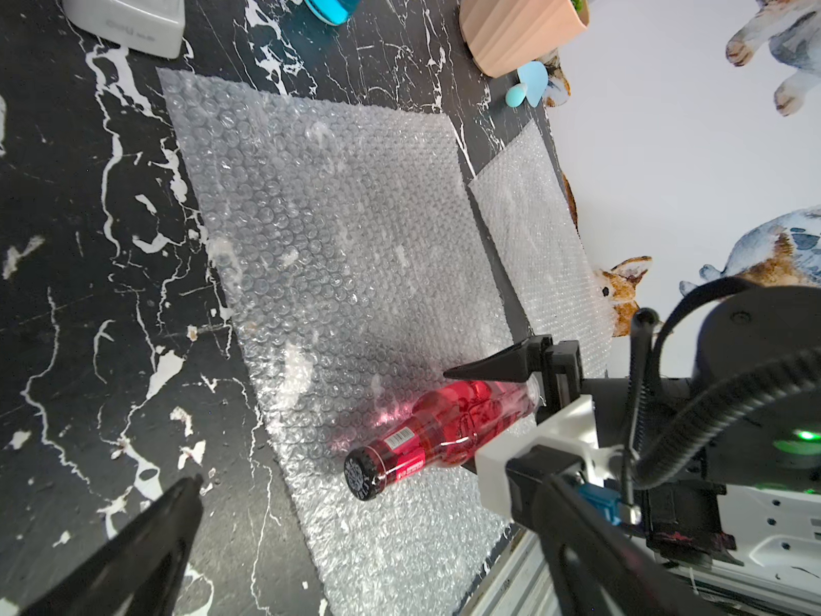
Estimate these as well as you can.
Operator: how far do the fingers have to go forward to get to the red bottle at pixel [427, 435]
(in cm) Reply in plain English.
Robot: The gripper's remaining advance to be level with the red bottle at pixel [427, 435] is 10.0 centimetres.
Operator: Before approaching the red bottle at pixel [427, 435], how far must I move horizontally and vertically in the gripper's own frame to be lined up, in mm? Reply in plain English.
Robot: In the gripper frame, pointing the fingers straight at the red bottle at pixel [427, 435] calls for a shift of 37 millimetres right and 85 millimetres down.
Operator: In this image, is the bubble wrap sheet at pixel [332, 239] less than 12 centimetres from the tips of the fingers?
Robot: No.
